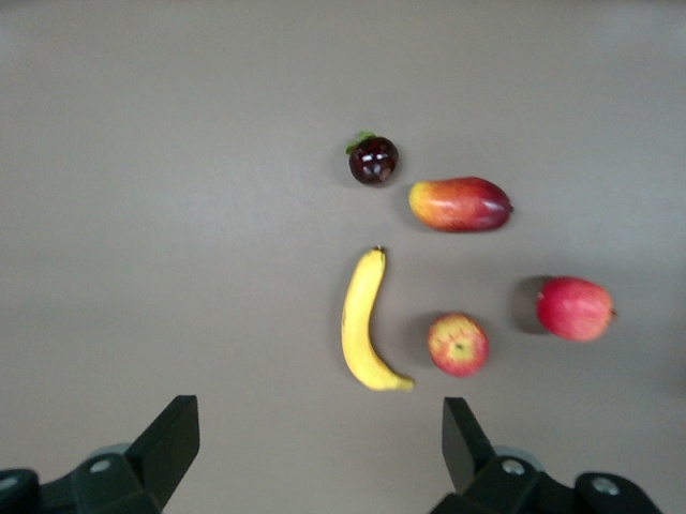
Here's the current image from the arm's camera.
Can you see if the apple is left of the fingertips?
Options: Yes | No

No

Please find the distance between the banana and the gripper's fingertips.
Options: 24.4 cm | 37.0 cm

37.0 cm

